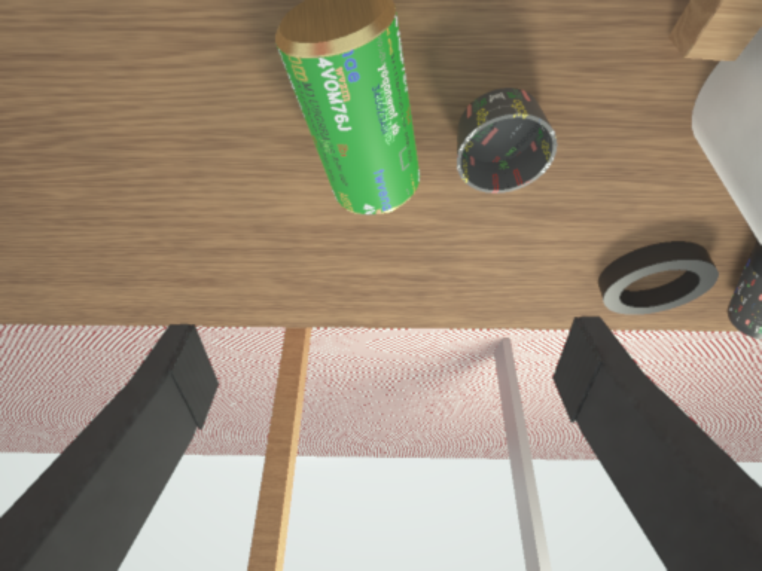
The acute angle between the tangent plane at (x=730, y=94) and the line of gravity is 1 degree.
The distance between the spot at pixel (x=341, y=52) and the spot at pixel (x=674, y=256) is 0.379 m.
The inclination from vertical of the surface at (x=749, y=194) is 0 degrees.
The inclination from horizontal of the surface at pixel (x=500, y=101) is 84 degrees.
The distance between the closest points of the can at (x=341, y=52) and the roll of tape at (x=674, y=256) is 0.262 m.
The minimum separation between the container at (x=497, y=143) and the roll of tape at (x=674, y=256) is 0.193 m.
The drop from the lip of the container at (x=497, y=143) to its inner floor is 0.029 m.
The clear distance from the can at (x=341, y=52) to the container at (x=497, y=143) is 0.027 m.
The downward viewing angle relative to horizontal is 34 degrees.
